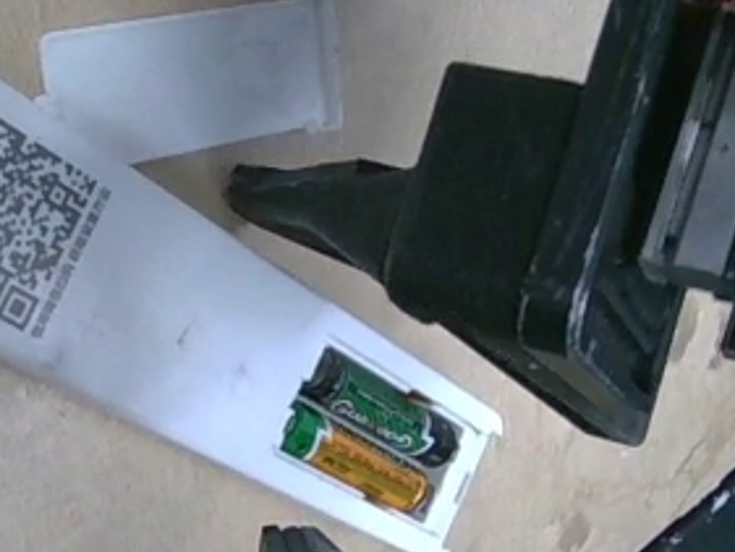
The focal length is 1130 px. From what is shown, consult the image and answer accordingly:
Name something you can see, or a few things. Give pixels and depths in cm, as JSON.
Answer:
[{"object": "white remote control", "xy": [103, 289], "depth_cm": 17.0}]

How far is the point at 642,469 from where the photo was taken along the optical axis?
0.332 metres

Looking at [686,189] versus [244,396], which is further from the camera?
[244,396]

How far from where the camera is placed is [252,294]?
0.628ft

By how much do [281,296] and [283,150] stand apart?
0.036m

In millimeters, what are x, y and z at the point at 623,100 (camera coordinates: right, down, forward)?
(21, -14, 99)

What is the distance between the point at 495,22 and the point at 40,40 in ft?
0.371

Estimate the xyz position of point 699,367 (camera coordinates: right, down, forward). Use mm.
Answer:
(94, 27, 344)

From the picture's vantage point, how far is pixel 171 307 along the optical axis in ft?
0.589

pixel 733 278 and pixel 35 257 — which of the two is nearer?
pixel 733 278

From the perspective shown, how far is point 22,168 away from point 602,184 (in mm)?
90

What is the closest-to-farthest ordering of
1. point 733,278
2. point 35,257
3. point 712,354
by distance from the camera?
point 733,278
point 35,257
point 712,354

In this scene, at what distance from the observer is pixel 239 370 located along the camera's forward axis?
19.2 centimetres

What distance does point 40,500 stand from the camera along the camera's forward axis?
0.626ft

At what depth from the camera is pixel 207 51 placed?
20.3 centimetres

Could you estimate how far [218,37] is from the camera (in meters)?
0.204

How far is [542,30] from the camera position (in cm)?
27.0

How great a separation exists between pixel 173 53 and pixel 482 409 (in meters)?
0.099
